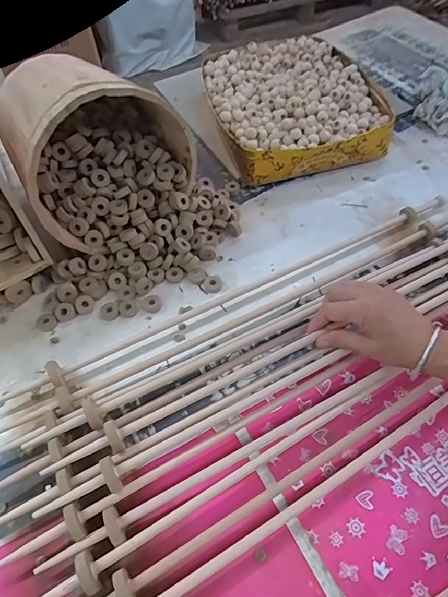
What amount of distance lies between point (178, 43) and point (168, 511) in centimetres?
224.5

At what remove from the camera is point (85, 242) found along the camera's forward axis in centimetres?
56.8

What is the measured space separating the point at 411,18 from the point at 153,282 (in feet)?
3.157

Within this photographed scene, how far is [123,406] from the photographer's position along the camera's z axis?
47.8cm

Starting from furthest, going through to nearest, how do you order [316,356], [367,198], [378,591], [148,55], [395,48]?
[148,55] → [395,48] → [367,198] → [316,356] → [378,591]

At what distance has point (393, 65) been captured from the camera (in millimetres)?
896

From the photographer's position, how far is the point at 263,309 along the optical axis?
1.786 ft

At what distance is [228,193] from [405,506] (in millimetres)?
506

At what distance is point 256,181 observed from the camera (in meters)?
0.667

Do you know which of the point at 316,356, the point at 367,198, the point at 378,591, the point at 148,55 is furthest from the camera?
the point at 148,55

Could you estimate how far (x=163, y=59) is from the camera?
2.054 metres

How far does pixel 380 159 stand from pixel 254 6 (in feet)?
6.791

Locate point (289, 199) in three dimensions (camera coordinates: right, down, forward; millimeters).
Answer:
(109, -166, 668)

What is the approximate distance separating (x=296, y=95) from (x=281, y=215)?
237mm

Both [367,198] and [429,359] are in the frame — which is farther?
[367,198]

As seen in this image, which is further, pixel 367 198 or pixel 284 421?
pixel 367 198

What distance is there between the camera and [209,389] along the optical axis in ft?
1.591

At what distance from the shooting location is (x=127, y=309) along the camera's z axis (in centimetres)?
55.2

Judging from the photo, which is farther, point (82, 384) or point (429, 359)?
point (82, 384)

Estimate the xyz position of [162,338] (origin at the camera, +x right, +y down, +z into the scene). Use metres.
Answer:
(-0.082, 0.053, 0.528)

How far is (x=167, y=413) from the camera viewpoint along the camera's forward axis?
0.471 metres

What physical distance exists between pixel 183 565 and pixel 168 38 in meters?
2.237

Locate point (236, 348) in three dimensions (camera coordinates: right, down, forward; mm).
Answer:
(16, 65, 514)
